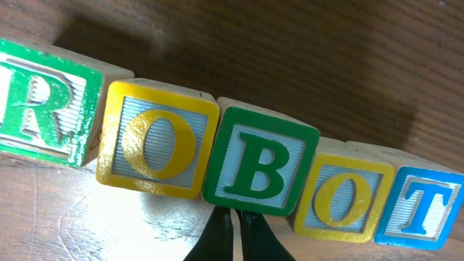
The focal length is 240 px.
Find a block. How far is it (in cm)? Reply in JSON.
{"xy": [264, 141], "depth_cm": 6.7}
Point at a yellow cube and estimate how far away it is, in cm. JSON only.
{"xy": [162, 115], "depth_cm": 6.3}
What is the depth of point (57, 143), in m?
0.061
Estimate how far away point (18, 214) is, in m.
0.094
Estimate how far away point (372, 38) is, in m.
0.096
